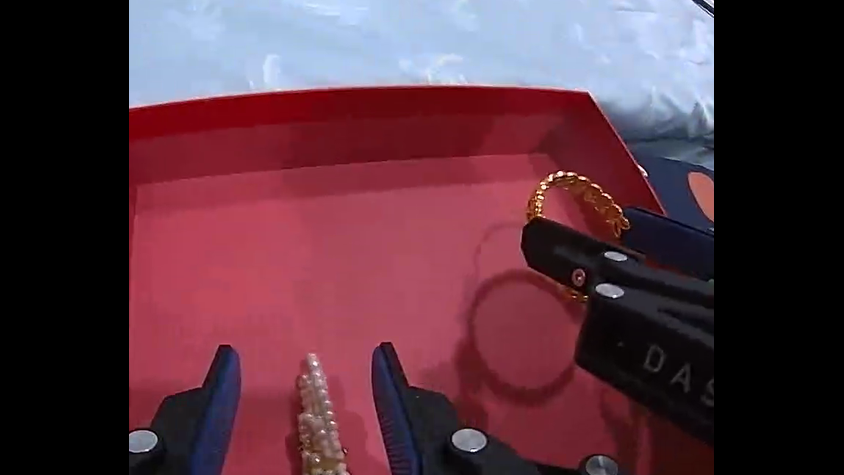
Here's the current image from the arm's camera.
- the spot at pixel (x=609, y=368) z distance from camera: 0.095m
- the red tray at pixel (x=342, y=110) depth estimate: 0.192m
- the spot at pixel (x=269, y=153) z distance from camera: 0.197m
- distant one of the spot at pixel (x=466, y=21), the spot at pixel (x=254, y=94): the spot at pixel (x=466, y=21)
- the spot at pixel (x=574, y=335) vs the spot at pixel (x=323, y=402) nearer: the spot at pixel (x=323, y=402)
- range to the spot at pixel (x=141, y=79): 0.176m
